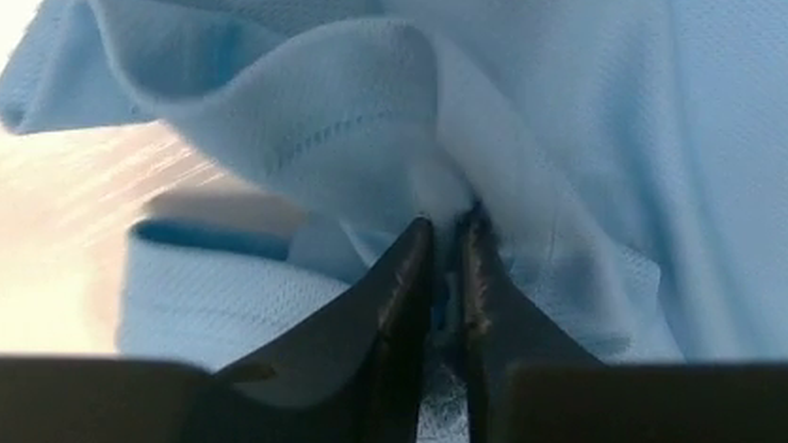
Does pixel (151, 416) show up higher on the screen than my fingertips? No
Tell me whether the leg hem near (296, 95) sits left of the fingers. Yes
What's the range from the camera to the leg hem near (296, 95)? Roughly 15.2 centimeters
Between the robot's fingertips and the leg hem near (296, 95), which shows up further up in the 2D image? The leg hem near (296, 95)
